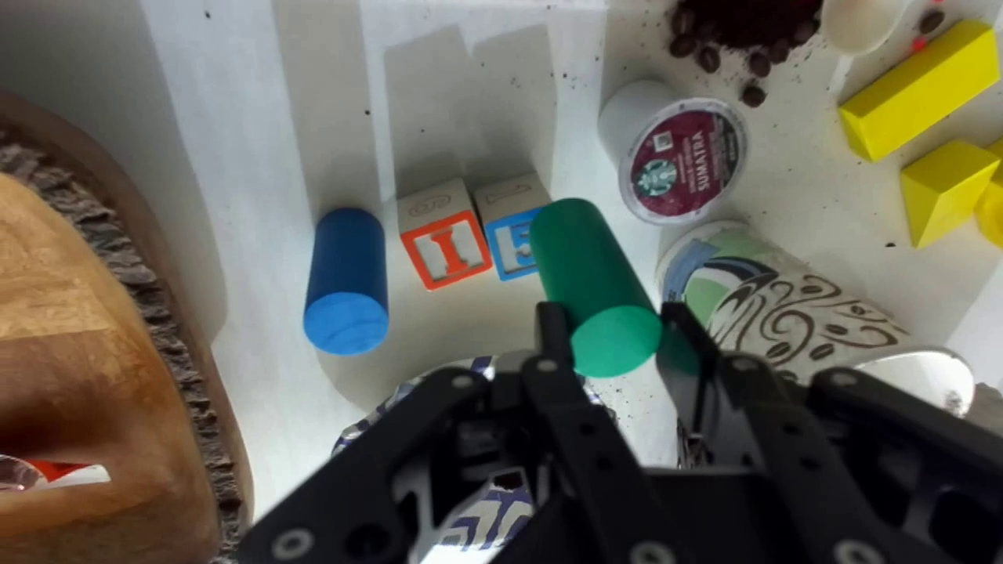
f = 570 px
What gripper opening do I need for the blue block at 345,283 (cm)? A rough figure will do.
3 centimetres
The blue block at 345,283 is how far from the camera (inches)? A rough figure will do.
8 inches
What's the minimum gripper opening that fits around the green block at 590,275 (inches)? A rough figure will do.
1 inch
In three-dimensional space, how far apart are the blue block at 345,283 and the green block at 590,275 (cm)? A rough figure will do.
9 centimetres
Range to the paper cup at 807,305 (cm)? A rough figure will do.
21 centimetres
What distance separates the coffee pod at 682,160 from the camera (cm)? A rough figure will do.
20 centimetres
